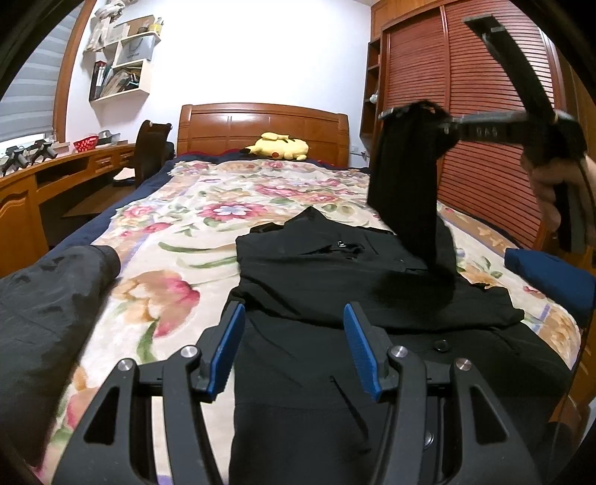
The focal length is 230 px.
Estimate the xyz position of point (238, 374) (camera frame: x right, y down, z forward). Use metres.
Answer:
(-0.045, 0.100, 0.158)

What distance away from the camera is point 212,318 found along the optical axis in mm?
279

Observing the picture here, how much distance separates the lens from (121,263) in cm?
35.9

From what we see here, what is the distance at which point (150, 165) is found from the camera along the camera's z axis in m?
1.084

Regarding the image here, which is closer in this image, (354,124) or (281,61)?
(281,61)

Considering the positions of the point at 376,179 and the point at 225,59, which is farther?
the point at 225,59

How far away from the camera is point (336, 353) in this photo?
0.230m

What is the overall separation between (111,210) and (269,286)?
694mm

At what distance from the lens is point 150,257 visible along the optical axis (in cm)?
39.0

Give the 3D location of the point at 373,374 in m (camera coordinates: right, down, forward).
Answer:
(0.027, 0.044, 0.067)

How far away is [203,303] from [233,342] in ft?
0.781

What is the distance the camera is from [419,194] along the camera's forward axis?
0.734 feet

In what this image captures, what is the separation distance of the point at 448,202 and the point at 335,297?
1091 millimetres

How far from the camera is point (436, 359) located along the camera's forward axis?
0.211m

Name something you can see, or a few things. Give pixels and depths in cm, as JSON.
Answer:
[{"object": "coat", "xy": [335, 290], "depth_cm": 32.6}]

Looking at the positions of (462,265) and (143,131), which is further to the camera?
(143,131)

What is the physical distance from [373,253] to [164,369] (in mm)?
463

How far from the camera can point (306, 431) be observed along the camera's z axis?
129 millimetres
